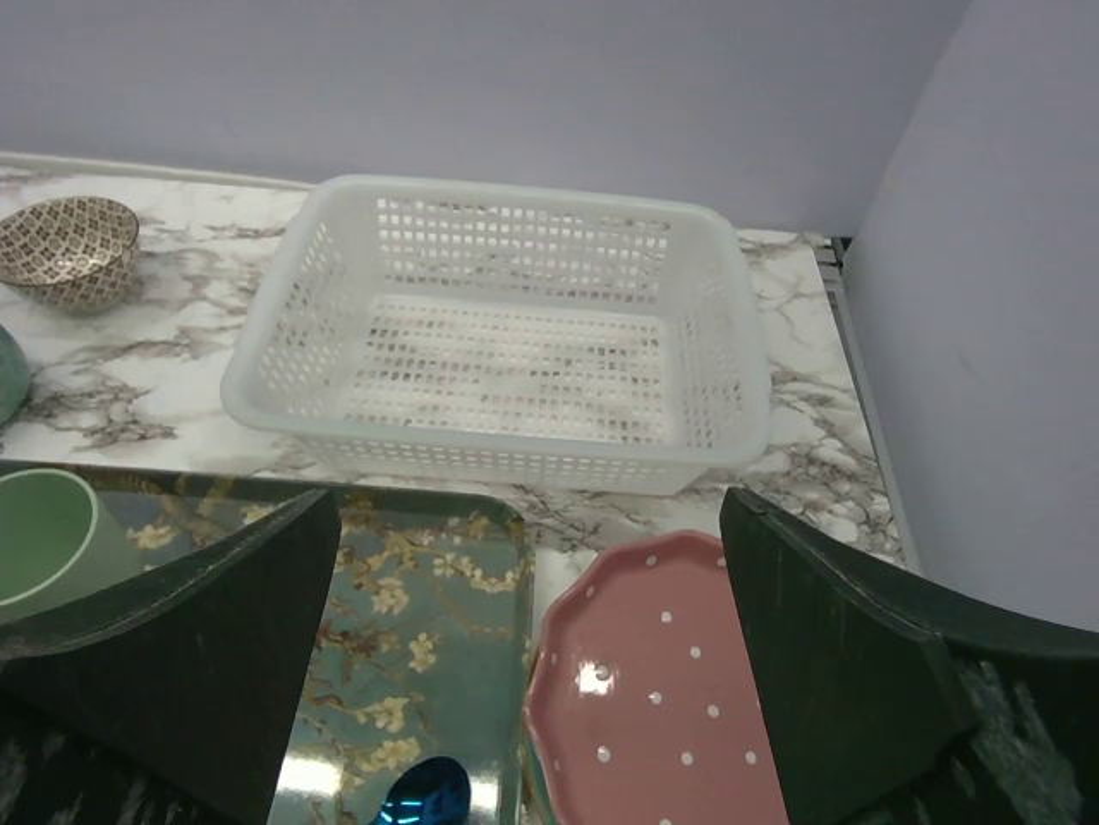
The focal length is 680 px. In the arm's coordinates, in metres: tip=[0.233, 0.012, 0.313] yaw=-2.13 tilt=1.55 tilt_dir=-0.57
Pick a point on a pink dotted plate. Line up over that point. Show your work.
Pink dotted plate: at (660, 690)
Going straight down, the gripper lands at: (510, 778)
Gap right in the image ≈ 0.080 m
Gap up in the image ≈ 0.036 m
Image right, in the arm's axes = (cos(yaw), sin(yaw)) = (cos(-2.13), sin(-2.13)) = (-0.531, -0.848)
Image up, in the arm's axes = (-sin(yaw), cos(yaw)) = (0.848, -0.531)
Move = gap right × image right + gap up × image up = 0.080 × (-0.531, -0.848) + 0.036 × (0.848, -0.531) = (-0.012, -0.087) m
Target = tip + move = (0.233, 0.012) + (-0.012, -0.087) = (0.221, -0.075) m
Distance to move = √((-0.012)² + (-0.087)²) = 0.088 m
Lined up before the move (within 0.02 m)? 0.088 ≥ 0.02, so no
